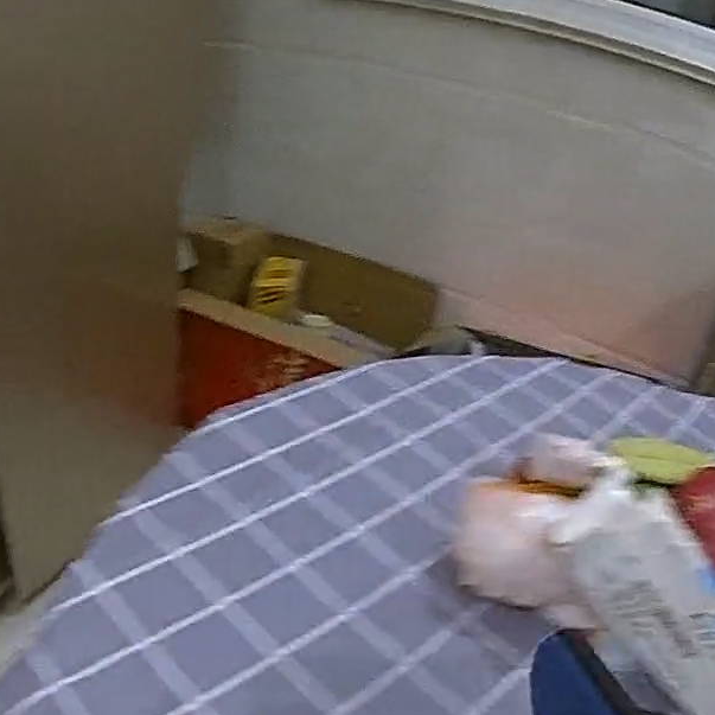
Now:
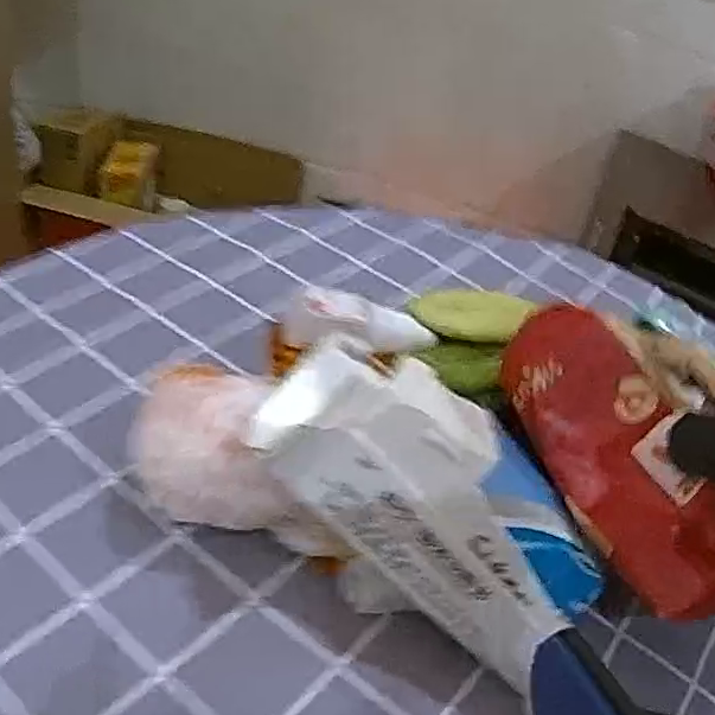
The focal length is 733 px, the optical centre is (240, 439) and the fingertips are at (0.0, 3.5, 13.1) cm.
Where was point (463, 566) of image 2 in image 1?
[682, 635]
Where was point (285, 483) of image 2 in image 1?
[571, 571]
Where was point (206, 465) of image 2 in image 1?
[521, 555]
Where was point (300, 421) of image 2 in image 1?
[592, 527]
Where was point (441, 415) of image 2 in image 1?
[673, 538]
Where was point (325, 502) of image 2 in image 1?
[595, 586]
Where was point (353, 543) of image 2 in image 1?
[607, 617]
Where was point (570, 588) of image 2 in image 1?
out of view
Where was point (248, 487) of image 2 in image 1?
[544, 573]
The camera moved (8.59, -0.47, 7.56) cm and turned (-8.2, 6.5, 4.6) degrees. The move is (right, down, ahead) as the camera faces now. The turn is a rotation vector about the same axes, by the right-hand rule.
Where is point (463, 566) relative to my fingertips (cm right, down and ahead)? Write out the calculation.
Match in image 1: (682, 635)
Lens distortion: too large to triangulate
Depth ≈ 19.6 cm
Right of the camera ≈ 6.3 cm
Down from the camera ≈ 3.5 cm
Offset = (right, down, depth) − fingertips = (6.3, 3.5, 19.6) − (0.0, 3.5, 13.1) = (6.3, 0.0, 6.5) cm
Between the fingers? no
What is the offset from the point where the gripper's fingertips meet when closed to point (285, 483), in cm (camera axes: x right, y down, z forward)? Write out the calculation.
Match in image 1: (571, 571)
Lens distortion: too large to triangulate
Depth ≈ 21.2 cm
Right of the camera = (x − centre x) × depth / focal length = (285 − 240) × 21.2 / 733 = 1.3 cm
Down from the camera = (y − centre y) × depth / focal length = (483 − 439) × 21.2 / 733 = 1.3 cm
Offset = (right, down, depth) − fingertips = (1.3, 1.3, 21.2) − (0.0, 3.5, 13.1) = (1.3, -2.2, 8.1) cm
Between the fingers? no
